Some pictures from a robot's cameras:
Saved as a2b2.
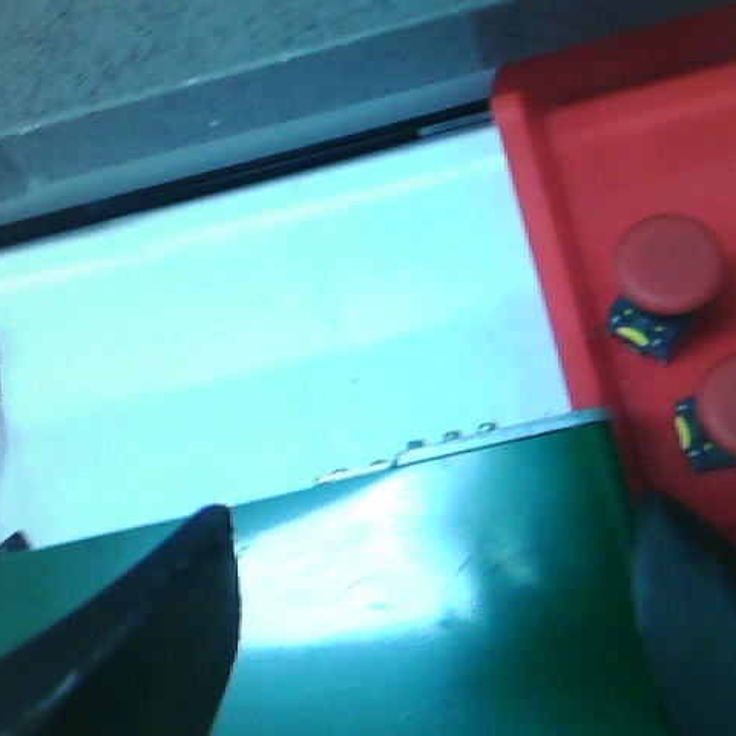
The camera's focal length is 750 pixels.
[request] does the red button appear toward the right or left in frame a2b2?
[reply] Right
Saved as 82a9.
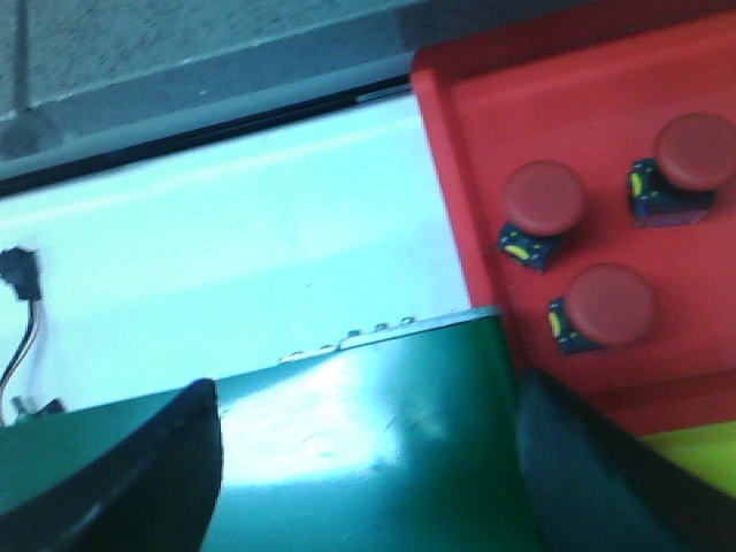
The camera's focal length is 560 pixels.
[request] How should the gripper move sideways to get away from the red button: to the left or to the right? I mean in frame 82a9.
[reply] Left
